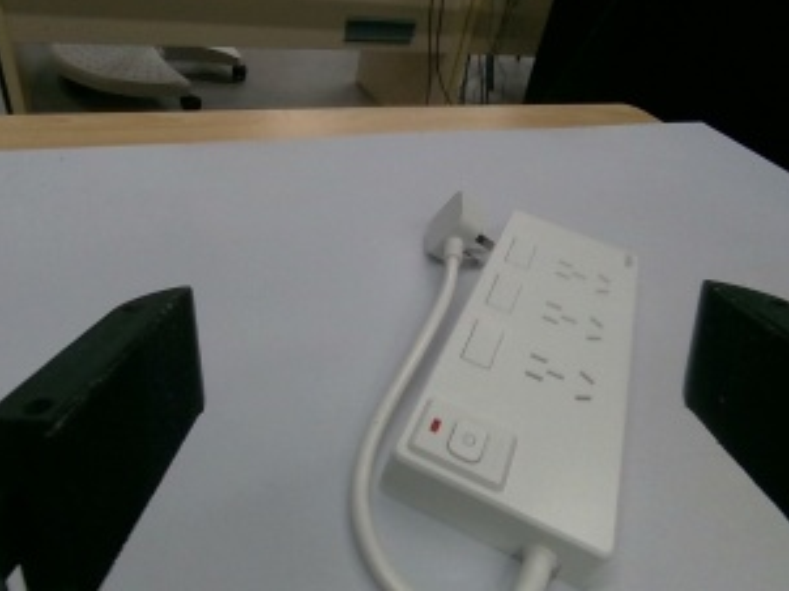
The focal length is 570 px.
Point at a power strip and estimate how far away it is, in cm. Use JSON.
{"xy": [505, 461], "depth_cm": 21.5}
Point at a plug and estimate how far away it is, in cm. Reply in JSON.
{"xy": [458, 218], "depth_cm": 33.4}
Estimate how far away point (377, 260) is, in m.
0.344
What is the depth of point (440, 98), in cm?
186.2
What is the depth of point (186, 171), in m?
0.382
